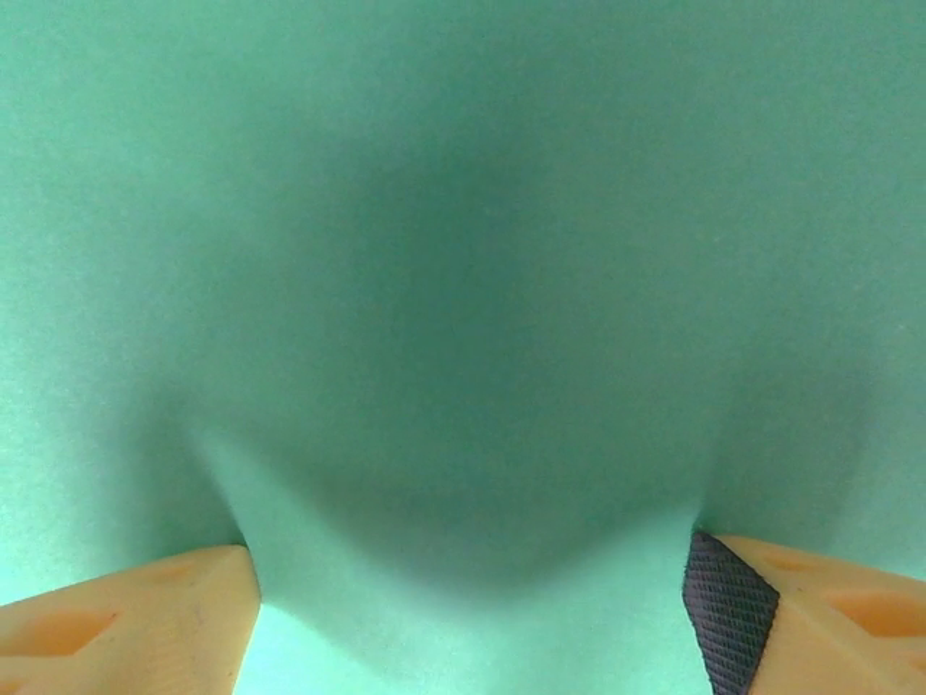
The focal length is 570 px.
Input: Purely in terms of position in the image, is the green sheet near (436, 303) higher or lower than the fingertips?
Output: higher
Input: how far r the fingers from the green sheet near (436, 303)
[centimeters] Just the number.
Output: 4.8
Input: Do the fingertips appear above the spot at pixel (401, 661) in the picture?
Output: yes
